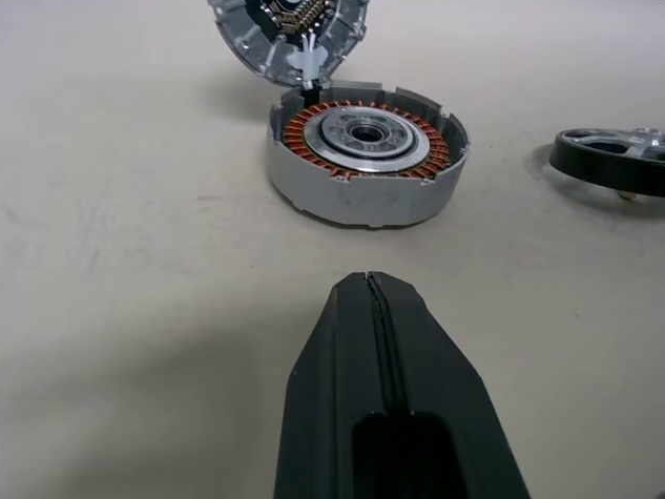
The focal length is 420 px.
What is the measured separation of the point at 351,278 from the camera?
0.305ft

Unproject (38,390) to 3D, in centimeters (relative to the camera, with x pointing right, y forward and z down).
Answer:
(-8.1, 11.1, 3.9)

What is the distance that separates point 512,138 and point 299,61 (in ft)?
0.439

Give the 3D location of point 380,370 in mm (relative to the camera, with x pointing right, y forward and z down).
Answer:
(8, 64, 19)

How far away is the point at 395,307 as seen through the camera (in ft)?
0.256

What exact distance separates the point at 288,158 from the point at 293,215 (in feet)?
0.082

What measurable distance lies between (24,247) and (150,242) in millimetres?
44

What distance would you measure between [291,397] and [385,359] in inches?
0.69

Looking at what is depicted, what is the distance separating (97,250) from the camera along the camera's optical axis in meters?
0.151

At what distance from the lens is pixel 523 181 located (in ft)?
0.702

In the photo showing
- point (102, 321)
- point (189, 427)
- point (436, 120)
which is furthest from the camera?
point (436, 120)

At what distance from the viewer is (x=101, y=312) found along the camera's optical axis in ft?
0.430

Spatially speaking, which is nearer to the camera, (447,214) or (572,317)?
(572,317)

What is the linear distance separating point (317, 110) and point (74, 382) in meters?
0.153

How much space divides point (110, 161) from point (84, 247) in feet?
0.192

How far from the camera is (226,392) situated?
115 millimetres

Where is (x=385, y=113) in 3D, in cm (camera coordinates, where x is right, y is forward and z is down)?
(2.6, 20.6, -6.8)

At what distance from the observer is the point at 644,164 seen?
0.170m

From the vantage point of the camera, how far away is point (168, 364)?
0.392 ft

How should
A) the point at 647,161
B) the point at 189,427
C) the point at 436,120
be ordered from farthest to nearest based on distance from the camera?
the point at 436,120 > the point at 647,161 > the point at 189,427

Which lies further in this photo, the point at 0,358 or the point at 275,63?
the point at 275,63

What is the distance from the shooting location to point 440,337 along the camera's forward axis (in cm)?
7.2

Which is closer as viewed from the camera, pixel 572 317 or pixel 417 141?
pixel 572 317
